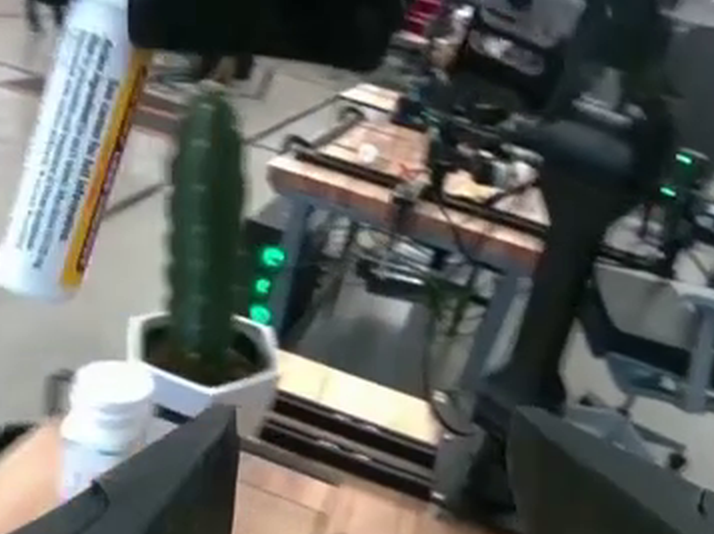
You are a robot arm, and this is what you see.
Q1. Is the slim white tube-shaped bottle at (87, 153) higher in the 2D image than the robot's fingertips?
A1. yes

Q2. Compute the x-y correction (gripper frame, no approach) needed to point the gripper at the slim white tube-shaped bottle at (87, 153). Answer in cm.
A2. 7.4 left, then 4.0 up

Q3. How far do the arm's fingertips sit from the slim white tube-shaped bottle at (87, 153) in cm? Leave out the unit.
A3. 11.6

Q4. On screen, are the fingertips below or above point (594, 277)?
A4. below

